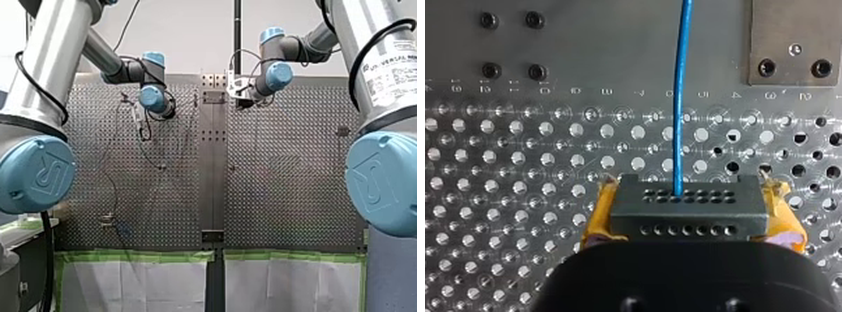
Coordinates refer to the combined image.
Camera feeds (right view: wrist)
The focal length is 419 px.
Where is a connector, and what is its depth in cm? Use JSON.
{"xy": [686, 204], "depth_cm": 11.6}
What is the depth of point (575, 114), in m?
0.27
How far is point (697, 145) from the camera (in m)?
0.26
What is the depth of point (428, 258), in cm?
30.2
